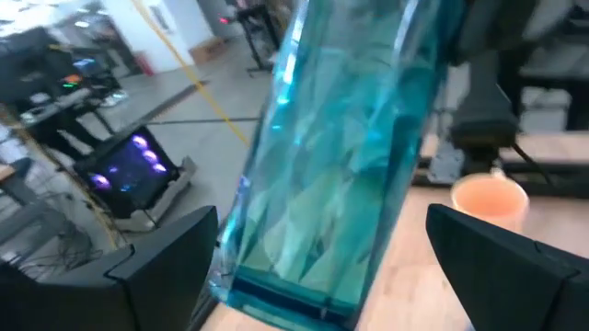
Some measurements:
Prompt: In a horizontally flipped copy of this photo, which side of the tall translucent teal tumbler would the tan mug be on: right or left?
Response: left

Prompt: Using only one horizontal arrow key, which one, right or left, walks a crosshair from the tan mug onto the tall translucent teal tumbler?
Response: left

Prompt: Which wording, farther from or closer to, turns 'the tan mug is ___ the lens than the tall translucent teal tumbler' into a correct statement?
Response: farther from

